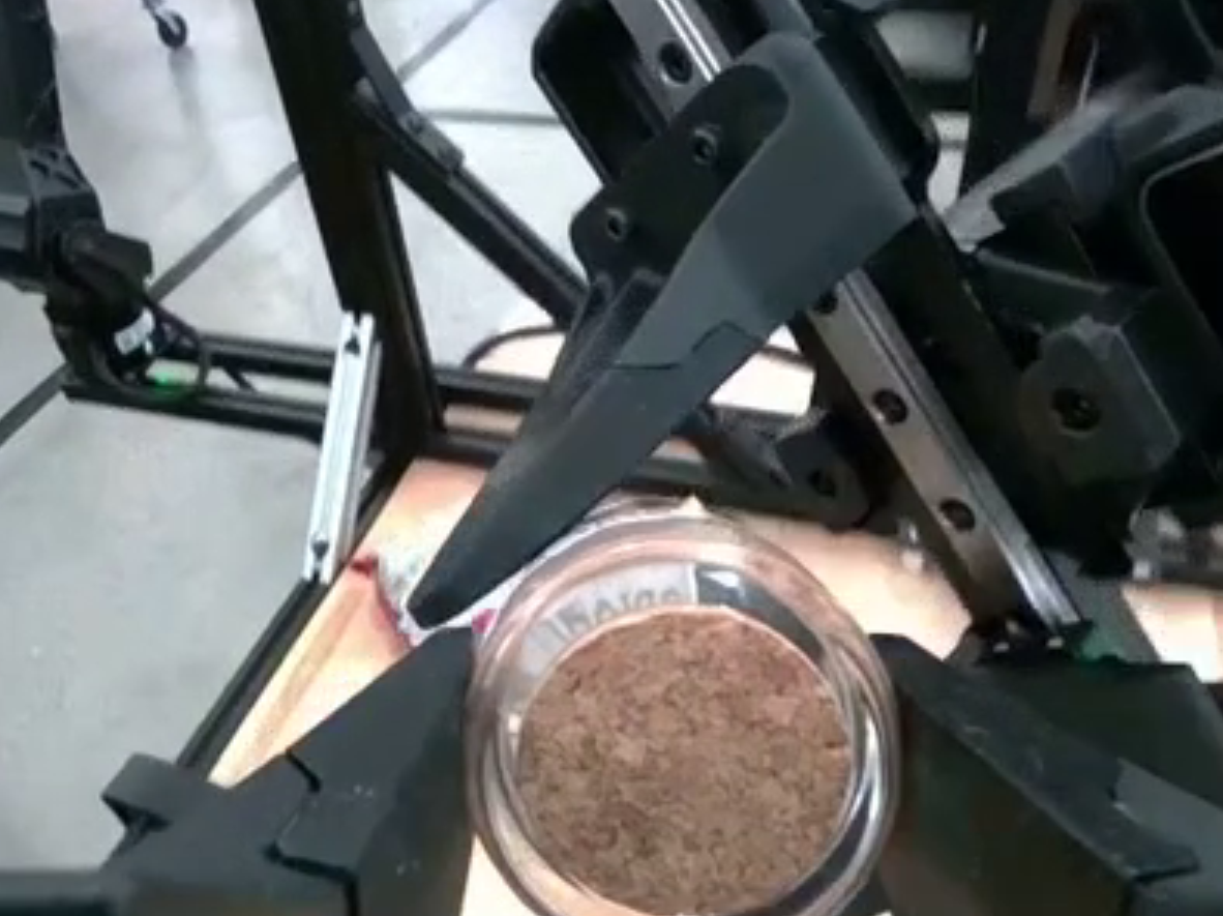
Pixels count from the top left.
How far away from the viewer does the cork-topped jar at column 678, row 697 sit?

0.085 meters

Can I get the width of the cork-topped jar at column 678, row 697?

0.039 meters

